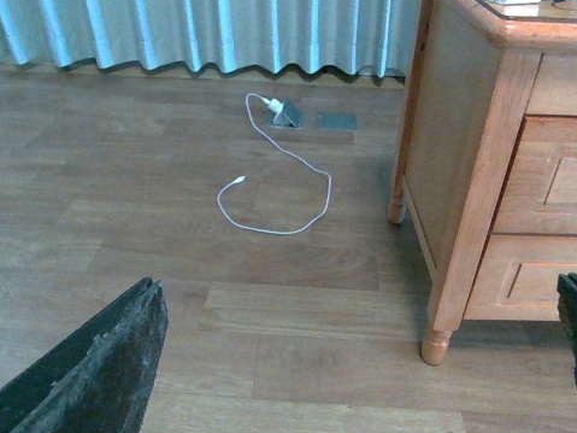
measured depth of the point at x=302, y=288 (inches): 34.2
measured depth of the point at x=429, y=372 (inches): 28.0
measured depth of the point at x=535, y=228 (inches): 21.6
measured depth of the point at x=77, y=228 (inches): 40.1
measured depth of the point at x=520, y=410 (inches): 25.9
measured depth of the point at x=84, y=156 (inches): 50.1
